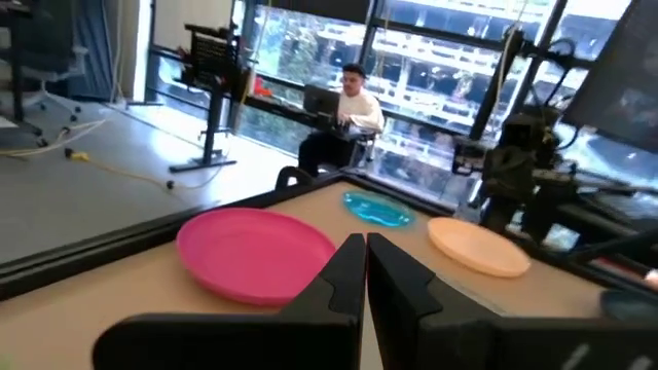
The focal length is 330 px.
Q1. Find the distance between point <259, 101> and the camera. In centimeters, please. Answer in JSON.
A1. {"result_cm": 225.0}

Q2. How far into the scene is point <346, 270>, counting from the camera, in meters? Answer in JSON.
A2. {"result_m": 0.076}

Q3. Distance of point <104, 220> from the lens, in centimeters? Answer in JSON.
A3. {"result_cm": 183.0}

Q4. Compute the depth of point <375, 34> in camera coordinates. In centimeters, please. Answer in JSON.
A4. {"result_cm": 333.0}

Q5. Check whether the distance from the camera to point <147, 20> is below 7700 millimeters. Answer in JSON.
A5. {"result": true}

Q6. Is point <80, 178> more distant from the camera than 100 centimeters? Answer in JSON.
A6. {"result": true}

